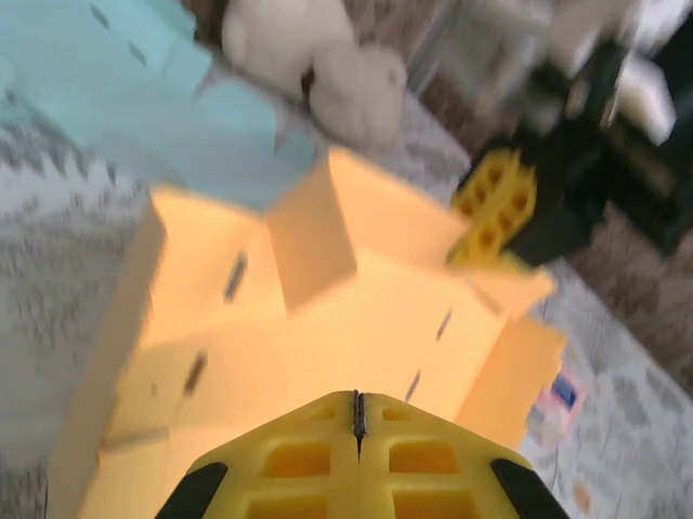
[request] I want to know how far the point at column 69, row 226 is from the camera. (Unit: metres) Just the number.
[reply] 0.276
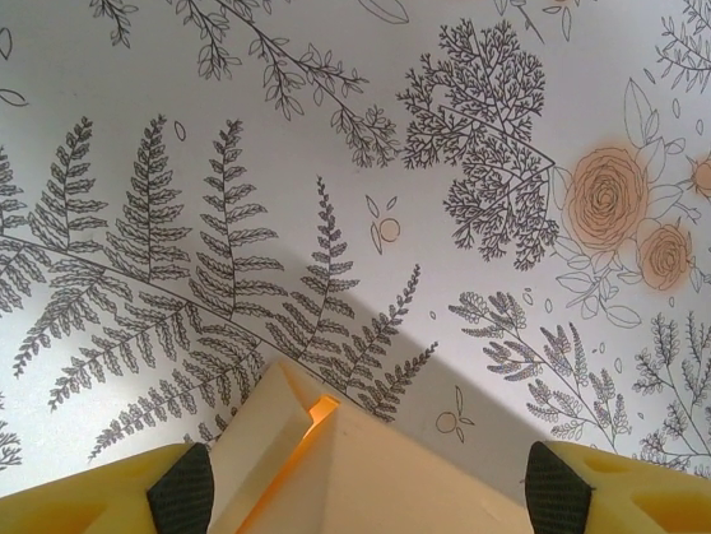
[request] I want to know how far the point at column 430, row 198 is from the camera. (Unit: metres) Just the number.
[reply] 0.163
